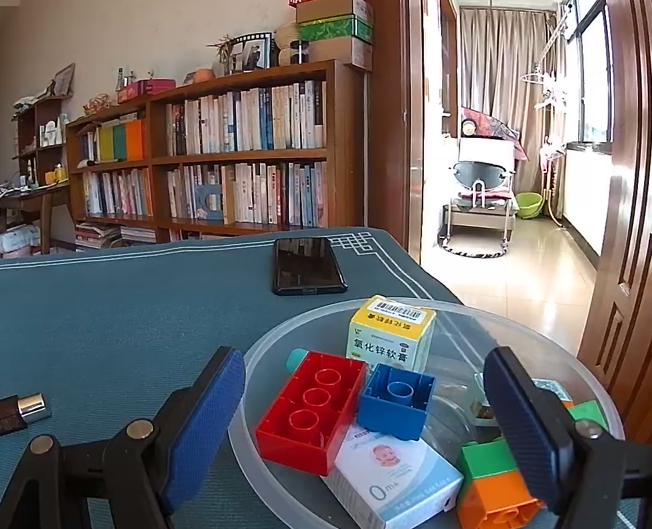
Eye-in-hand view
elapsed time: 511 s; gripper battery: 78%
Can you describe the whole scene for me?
A clear round tub holding colourful toy bricks and small boxes sits on a table with a dark teal cloth, with two dark gripper fingers in front of it. Wooden shelves full of books stand against the wall behind. On the right, an open doorway leads to a bright room with a chair, curtains and a window.

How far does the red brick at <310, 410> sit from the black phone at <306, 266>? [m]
0.283

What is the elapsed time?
The elapsed time is 511 s.

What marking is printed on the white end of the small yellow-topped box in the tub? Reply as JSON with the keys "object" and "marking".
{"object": "small yellow-topped box", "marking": "barcode"}

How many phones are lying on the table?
There is one phone lying on the table.

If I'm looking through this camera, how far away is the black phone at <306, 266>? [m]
0.435

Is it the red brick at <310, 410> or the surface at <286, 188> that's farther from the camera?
surface at <286, 188>

